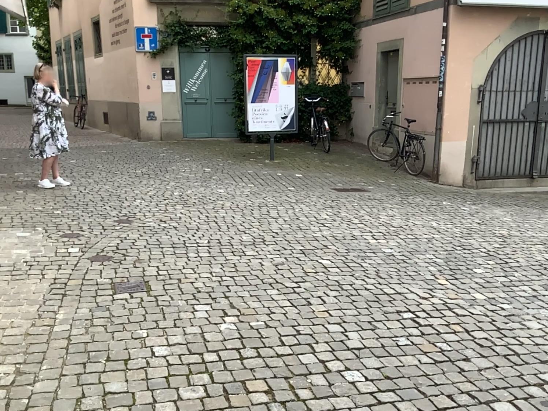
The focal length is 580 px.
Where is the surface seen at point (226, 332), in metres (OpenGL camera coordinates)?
(-0.28, -0.73, -3.32)

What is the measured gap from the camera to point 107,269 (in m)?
4.37

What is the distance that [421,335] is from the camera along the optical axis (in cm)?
349

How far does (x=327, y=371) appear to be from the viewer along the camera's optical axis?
294 cm

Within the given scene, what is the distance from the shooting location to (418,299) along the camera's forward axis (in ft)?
13.6

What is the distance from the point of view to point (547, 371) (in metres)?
3.11

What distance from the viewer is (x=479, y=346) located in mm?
3378

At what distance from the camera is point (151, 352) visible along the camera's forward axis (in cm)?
303

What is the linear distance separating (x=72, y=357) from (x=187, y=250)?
82.5 inches

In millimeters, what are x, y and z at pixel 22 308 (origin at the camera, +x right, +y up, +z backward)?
(-1541, -629, -3541)

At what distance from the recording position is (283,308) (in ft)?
12.4

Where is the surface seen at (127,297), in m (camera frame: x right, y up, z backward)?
(-0.97, -0.60, -3.81)

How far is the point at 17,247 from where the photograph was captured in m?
4.84
